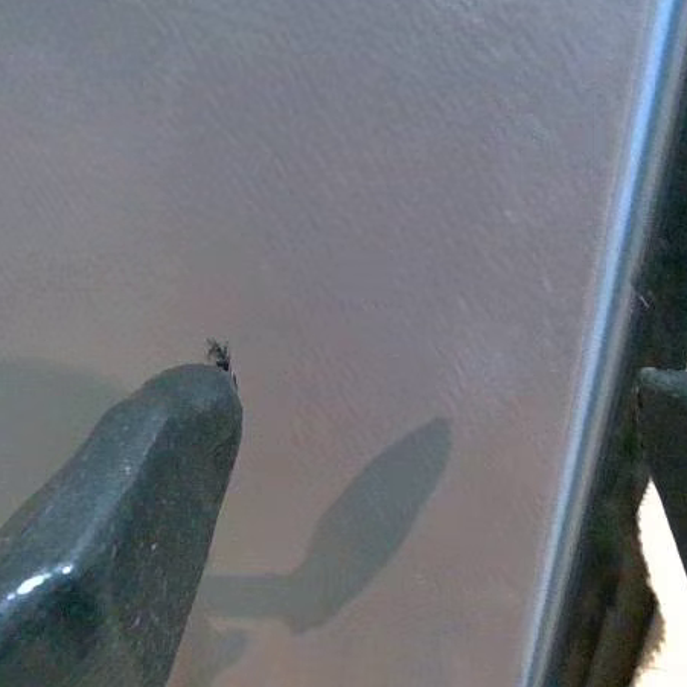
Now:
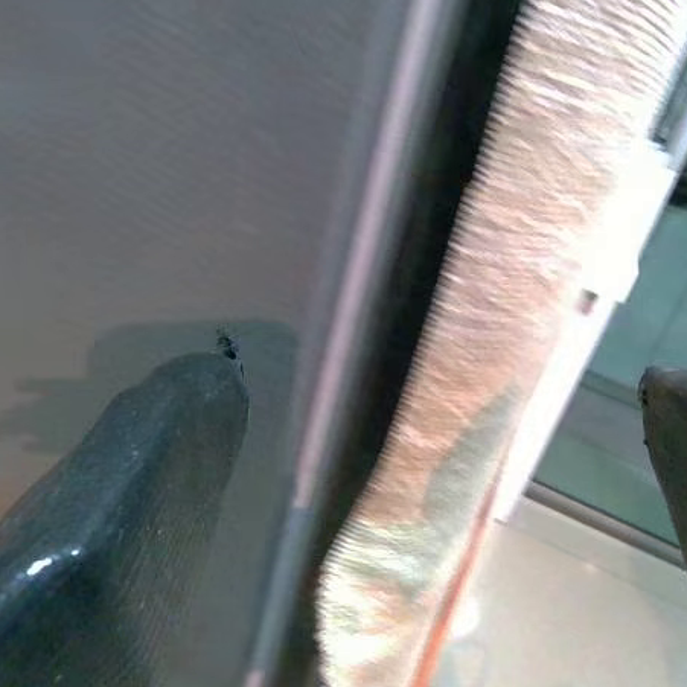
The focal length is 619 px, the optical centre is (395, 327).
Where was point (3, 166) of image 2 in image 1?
[191, 182]
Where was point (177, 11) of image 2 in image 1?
out of view
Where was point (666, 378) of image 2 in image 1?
on the gripper
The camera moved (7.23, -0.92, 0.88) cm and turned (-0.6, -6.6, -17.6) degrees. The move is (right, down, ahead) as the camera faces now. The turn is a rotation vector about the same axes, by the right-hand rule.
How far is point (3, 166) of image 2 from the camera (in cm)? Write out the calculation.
In image 1: (191, 182)
Lens distortion: small
Corrected for the turn = (191, 182) rotated by (0.6, 6.6, 17.6) degrees = (318, 136)
Shift in x = 318 - 3 = 315 px
Pixels from centre = 318 - 395 = -77 px
Depth = (focal length * move right - pixels from centre * move ahead) / shift = (619 * 7.23 - (-77) * 0.88) / 315 = (4475.37 - (-67.76)) / 315 = 4543.13 / 315 = 14.4 cm
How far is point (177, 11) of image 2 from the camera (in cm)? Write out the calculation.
In image 1: out of view, so can't triangulate
Depth ~ 11.3 cm
